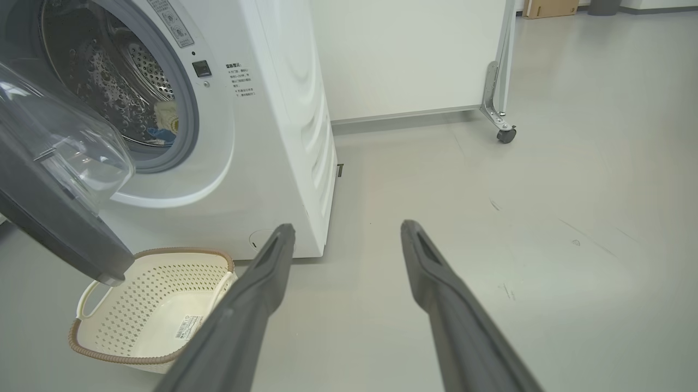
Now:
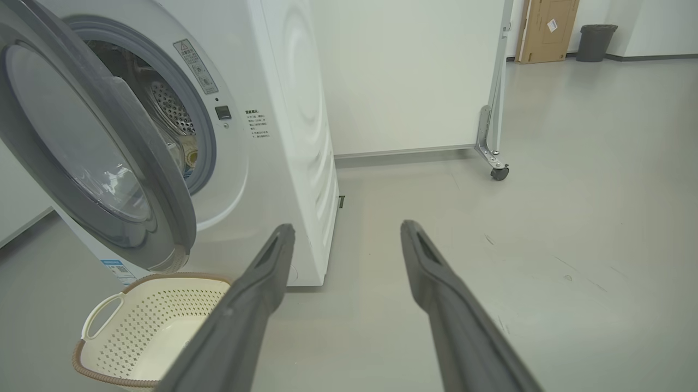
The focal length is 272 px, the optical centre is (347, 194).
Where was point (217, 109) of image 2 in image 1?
[194, 65]
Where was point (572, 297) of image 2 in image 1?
[580, 262]
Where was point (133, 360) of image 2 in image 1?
[133, 336]
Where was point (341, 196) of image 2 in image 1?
[339, 164]
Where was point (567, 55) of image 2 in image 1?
[578, 9]
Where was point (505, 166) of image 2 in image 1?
[512, 128]
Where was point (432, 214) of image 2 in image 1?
[435, 180]
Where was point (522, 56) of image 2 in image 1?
[530, 10]
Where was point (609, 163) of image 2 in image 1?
[621, 123]
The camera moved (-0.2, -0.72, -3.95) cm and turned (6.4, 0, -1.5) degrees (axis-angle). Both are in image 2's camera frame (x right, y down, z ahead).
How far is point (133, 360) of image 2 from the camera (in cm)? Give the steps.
Match in image 1: (133, 336)
Lens distortion: too large to triangulate
Depth: about 57.8 cm
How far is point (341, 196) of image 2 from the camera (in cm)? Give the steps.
Match in image 1: (339, 164)
Lens distortion: small
Without the rotation = (339, 164) rotated by (-6.4, 0, 1.5) degrees = (339, 194)
Disparity in x = 339 - 341 = -2 px, too small to triangulate
Depth: about 105.3 cm
